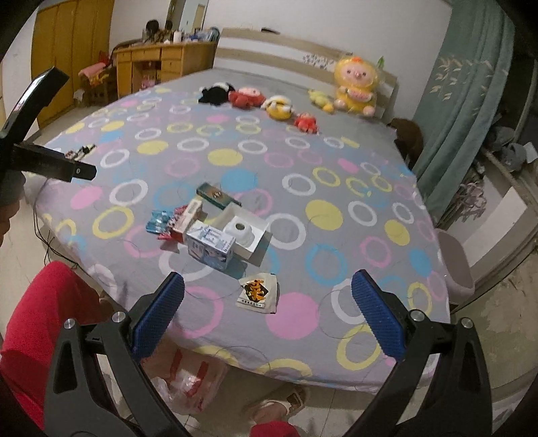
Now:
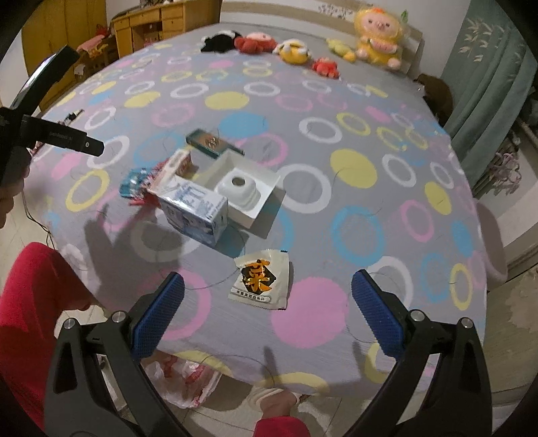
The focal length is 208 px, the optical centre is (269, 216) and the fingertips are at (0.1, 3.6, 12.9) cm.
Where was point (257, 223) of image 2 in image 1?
[253, 256]
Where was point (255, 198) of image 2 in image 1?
[251, 239]
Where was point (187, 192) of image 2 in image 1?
[208, 232]
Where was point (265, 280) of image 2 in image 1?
[260, 293]
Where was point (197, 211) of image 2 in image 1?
[217, 246]
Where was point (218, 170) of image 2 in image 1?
[224, 217]
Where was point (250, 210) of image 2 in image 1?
[248, 247]
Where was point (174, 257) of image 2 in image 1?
[195, 278]
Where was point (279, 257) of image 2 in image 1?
[269, 278]
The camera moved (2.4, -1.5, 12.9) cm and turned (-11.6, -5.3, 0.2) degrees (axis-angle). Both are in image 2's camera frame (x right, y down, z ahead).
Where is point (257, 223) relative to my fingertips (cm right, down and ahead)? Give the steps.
Match in image 1: (253, 256)
Lens distortion: too large to triangulate
Estimated depth ≈ 30.3 cm
Right of the camera = (x - centre x) * depth / focal length = (257 - 269) * 30.3 / 208 = -1.7 cm
Down from the camera = (y - centre y) * depth / focal length = (223 - 216) * 30.3 / 208 = 1.0 cm
Offset = (right, down, depth) - fingertips = (-1.7, 1.0, 30.3) - (0.1, 3.6, 12.9) = (-1.8, -2.6, 17.4) cm
Between the fingers? no
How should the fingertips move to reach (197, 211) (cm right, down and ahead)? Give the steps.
Match in image 1: (217, 246)
Lens distortion: small
With the camera's turn undone = (217, 246) rotated by (11.6, 5.3, -0.2) degrees = (237, 204)
Parallax in x = 237 - 197 = 40 px
Pixels from centre = 237 - 269 = -32 px
Depth = (focal length * move right - pixels from centre * move ahead) / parallax = (208 * 2.4 - (-32) * 12.9) / 40 = (499.2 - (-412.8)) / 40 = 912 / 40 = 22.8 cm
Right of the camera ≈ -8.2 cm
Down from the camera ≈ -0.5 cm
Offset = (right, down, depth) - fingertips = (-8.2, -0.5, 22.8) - (0.1, 3.6, 12.9) = (-8.3, -4.1, 9.9) cm
Between the fingers? no
